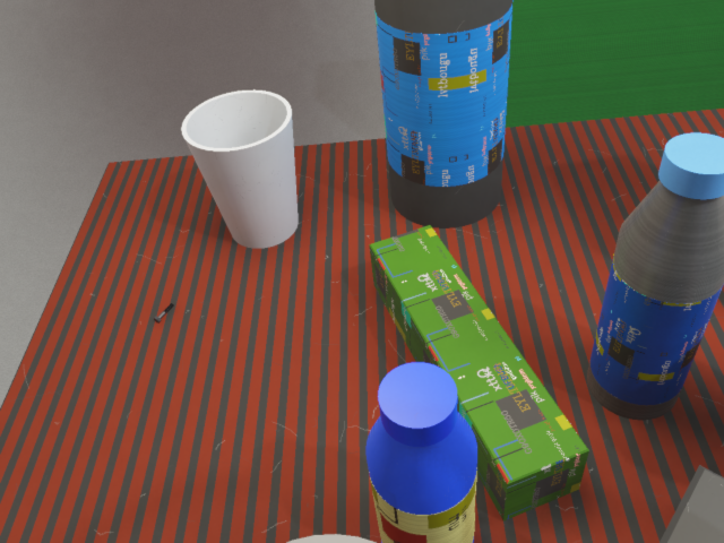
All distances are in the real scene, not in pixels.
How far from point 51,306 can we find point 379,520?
0.313 m

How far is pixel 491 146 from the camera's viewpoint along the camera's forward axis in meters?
0.474

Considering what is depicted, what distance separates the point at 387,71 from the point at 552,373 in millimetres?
221

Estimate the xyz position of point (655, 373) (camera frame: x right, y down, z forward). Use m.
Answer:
(0.153, 0.053, 0.351)

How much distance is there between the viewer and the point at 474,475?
0.281 metres

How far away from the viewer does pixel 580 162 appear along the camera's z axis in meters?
0.554

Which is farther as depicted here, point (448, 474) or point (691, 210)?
point (691, 210)

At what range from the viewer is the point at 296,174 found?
580mm

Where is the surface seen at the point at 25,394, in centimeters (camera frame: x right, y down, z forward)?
(-21.9, 8.0, 43.8)

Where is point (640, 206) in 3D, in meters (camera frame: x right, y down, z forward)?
(0.129, -0.030, 0.313)

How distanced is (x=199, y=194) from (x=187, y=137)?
0.122 metres

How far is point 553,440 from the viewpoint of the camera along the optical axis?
332 millimetres

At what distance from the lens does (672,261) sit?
0.986 ft

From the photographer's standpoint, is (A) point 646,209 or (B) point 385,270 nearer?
(A) point 646,209

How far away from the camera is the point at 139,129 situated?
6.686 ft

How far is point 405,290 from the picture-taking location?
41.5cm

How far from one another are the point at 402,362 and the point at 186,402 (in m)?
0.138

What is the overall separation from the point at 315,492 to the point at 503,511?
10.2 cm

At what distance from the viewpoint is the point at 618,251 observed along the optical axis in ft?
1.070

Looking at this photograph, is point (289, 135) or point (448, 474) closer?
point (448, 474)

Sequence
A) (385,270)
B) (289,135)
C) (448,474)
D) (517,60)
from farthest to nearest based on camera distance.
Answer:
(517,60), (289,135), (385,270), (448,474)

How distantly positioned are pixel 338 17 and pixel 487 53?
2.193 m

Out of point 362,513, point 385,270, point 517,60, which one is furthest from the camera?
point 517,60
